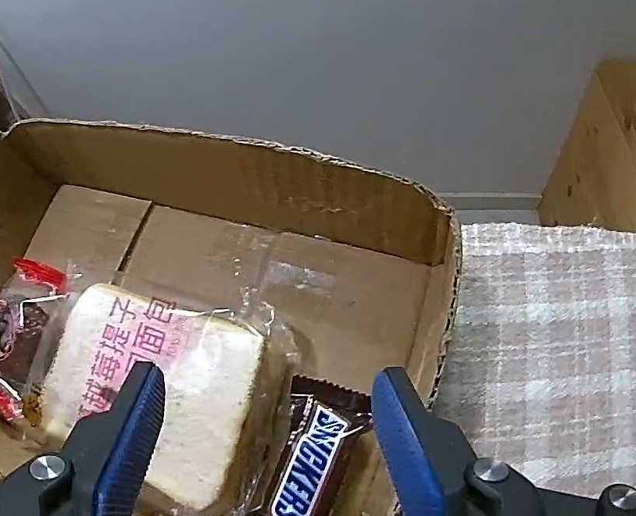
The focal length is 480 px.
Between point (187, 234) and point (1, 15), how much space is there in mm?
601

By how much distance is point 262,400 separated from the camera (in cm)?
18.8

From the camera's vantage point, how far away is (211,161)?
220mm

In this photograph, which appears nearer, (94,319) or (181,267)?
(94,319)

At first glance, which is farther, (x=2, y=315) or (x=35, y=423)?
(x=2, y=315)

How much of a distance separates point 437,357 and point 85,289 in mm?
160

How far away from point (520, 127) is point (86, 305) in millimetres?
767

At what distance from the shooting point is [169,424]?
18.1 centimetres

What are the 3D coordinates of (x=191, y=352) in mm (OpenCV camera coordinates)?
(-51, 39, 189)

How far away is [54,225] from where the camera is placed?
0.271 meters

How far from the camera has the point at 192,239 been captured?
256mm

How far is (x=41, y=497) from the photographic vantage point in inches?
2.48

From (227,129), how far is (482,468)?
31.29 inches

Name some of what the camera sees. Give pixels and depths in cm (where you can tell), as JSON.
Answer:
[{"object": "box", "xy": [445, 260]}, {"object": "bread", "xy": [175, 383]}, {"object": "bench", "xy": [613, 346], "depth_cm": 21.0}]

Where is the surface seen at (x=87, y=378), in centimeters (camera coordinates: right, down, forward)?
(-9.9, 5.3, 18.8)

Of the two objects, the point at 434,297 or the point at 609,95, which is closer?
the point at 434,297

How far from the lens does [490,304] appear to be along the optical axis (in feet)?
0.747

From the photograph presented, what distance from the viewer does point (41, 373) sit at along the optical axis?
193 mm
